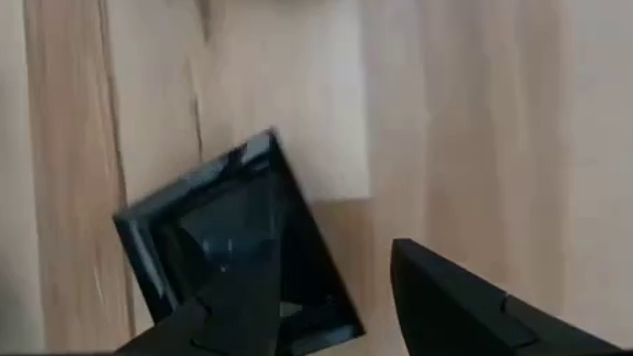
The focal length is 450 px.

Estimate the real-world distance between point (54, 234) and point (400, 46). Point (54, 234) and point (400, 46) are 14.2 centimeters apart.
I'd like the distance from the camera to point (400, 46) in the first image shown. Relative to the camera, point (400, 46) in the first image shown sits at a depth of 13.0 centimeters.
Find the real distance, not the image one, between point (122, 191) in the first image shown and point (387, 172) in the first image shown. The segment joining point (122, 191) in the first image shown and point (387, 172) in the first image shown has a length of 9.4 centimeters.
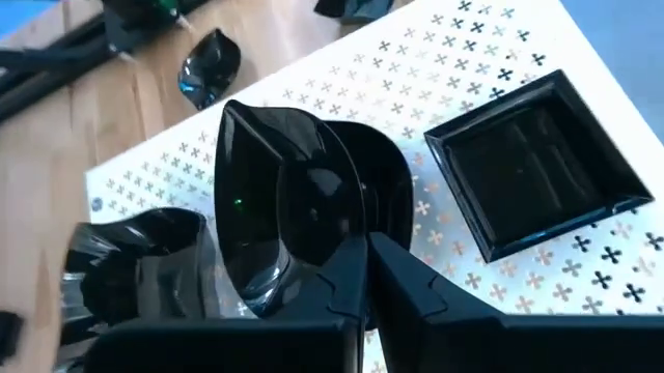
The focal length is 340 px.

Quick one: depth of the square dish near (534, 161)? The square dish near (534, 161) lies at roughly 15.0 centimeters from the camera.
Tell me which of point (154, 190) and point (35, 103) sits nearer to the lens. Of point (154, 190) and point (35, 103), nearest the camera position is point (154, 190).
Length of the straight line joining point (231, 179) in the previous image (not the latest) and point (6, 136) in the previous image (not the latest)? The distance of point (231, 179) in the previous image (not the latest) from point (6, 136) in the previous image (not the latest) is about 10.0 centimeters.
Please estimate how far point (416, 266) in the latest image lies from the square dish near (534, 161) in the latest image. Going straight from point (416, 266) in the latest image to the square dish near (534, 161) in the latest image covers 10.4 centimeters.
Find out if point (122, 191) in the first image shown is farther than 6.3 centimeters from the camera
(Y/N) Y
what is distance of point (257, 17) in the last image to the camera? The z-distance from the camera to point (257, 17) in the last image is 43.6 centimeters.
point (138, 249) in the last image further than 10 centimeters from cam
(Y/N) Y
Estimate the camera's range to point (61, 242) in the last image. From the look of it, point (61, 242) in the last image is 45.3 centimeters from the camera.
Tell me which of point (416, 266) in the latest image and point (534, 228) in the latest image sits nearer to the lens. For point (416, 266) in the latest image versus point (534, 228) in the latest image, closer to the camera is point (416, 266) in the latest image.
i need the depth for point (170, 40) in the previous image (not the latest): Looking through the camera, point (170, 40) in the previous image (not the latest) is about 14.9 centimeters away.
